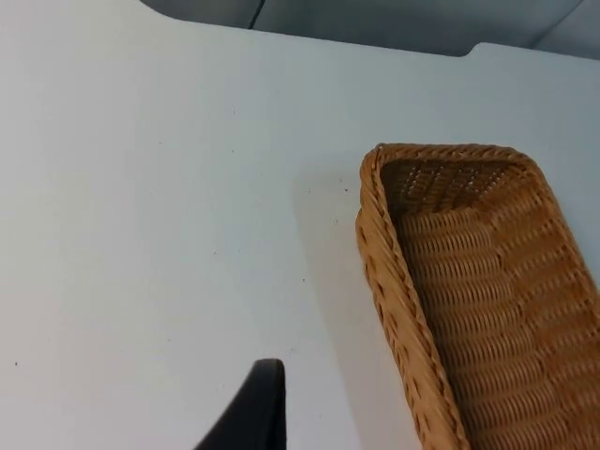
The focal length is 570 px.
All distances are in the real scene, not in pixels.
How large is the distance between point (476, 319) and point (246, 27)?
1.310ft

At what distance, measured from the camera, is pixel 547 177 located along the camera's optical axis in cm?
64.4

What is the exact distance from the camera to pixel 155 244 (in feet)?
1.34

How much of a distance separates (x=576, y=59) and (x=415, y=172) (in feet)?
1.56

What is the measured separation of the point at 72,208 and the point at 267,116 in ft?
0.63

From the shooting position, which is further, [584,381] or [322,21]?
[322,21]

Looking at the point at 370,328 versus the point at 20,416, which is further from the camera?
the point at 370,328

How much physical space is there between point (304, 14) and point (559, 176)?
341 millimetres

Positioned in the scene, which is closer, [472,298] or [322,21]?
[472,298]

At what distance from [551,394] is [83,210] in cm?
40.0

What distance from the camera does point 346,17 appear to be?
672mm

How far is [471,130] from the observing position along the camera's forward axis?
2.058 feet

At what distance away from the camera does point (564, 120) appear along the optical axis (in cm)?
71.6

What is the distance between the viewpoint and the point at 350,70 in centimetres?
59.1

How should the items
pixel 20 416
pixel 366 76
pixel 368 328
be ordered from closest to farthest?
pixel 20 416, pixel 368 328, pixel 366 76

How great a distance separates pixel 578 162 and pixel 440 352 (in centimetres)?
35.7

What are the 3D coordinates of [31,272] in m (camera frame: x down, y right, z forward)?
(0.023, -0.171, 0.365)

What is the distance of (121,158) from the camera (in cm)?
43.1

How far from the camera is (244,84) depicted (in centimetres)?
51.9

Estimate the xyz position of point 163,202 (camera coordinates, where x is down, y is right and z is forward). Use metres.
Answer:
(-0.024, -0.104, 0.428)

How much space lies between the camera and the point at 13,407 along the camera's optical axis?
0.33 meters

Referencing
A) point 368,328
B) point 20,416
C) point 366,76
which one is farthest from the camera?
point 366,76

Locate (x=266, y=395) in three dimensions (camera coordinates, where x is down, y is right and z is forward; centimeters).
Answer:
(2.7, -0.6, 9.7)
